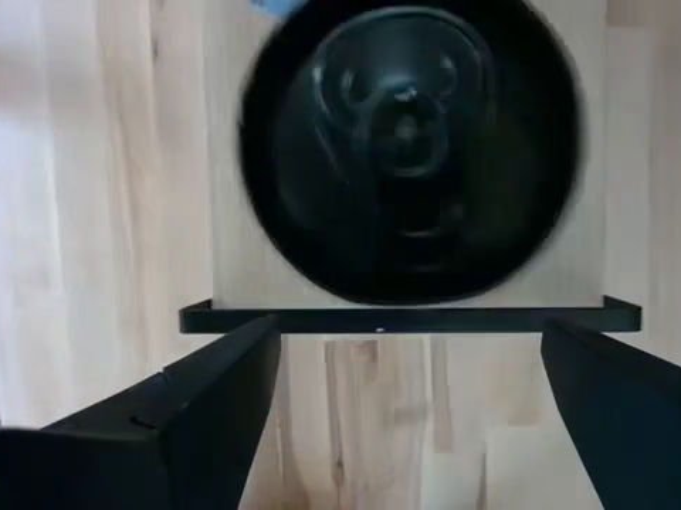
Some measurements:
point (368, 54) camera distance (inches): 8.4
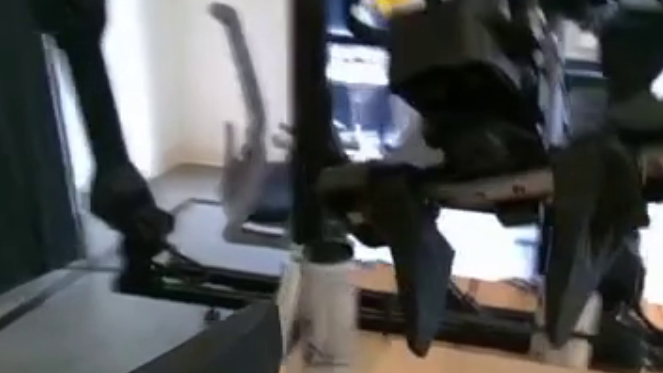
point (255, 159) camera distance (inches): 79.7
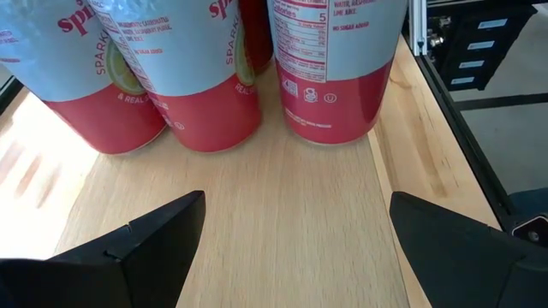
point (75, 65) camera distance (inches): 5.5
